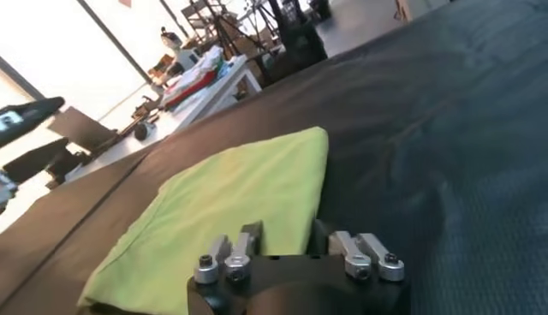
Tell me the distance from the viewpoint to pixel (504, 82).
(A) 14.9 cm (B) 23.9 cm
B
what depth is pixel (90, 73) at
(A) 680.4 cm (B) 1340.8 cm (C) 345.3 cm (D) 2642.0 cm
C
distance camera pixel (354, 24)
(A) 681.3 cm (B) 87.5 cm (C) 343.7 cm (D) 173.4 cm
C
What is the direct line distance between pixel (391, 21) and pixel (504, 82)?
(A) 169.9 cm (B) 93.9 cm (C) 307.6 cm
C
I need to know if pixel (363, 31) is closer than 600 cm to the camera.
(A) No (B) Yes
B
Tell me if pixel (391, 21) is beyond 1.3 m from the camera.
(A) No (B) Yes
B
